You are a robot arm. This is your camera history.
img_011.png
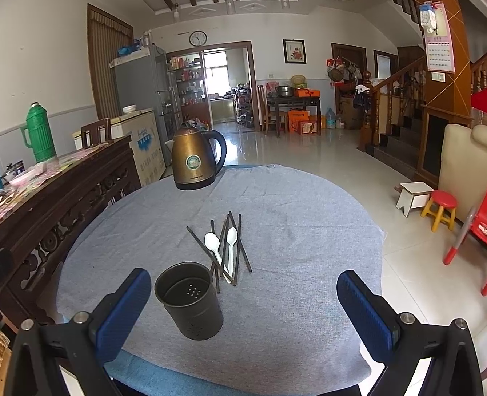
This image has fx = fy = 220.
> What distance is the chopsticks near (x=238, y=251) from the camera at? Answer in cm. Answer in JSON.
{"result_cm": 46.9}
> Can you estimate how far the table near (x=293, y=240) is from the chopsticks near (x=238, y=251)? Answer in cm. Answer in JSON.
{"result_cm": 12.6}
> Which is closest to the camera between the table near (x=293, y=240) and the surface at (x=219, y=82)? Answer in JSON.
{"result": "table near (x=293, y=240)"}
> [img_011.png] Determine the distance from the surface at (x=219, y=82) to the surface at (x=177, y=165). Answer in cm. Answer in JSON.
{"result_cm": 451.9}
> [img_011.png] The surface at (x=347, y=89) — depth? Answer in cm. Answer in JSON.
{"result_cm": 445.2}
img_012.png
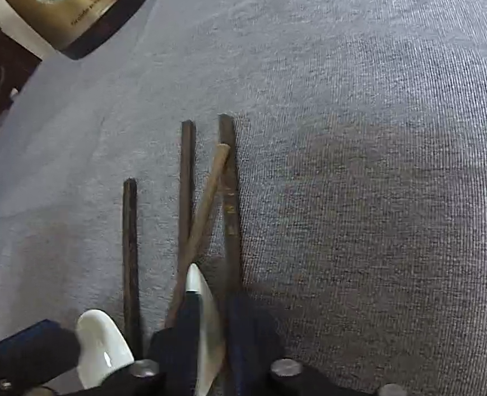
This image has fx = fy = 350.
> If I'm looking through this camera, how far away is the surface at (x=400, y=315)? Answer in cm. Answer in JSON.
{"result_cm": 10.0}
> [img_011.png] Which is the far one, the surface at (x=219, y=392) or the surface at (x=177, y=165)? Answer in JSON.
{"result": "surface at (x=177, y=165)"}
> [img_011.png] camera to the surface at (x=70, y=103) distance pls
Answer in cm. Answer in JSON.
{"result_cm": 164.7}
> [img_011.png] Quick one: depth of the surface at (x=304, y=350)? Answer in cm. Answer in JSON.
{"result_cm": 25.7}
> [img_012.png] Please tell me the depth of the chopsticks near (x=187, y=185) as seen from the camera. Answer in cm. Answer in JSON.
{"result_cm": 16.7}
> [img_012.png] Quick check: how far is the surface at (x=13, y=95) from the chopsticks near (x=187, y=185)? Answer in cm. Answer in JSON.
{"result_cm": 68.8}
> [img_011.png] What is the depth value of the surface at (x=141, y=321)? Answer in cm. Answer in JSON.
{"result_cm": 31.6}
